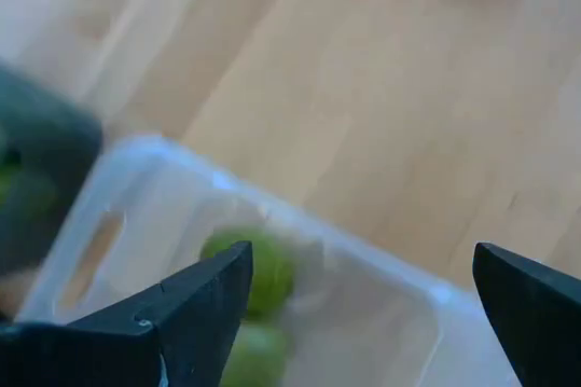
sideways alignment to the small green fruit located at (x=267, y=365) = 0.041 m left
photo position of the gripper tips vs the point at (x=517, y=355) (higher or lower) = higher
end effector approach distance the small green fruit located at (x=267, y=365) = 0.060 m
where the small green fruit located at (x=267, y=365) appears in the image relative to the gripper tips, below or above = below
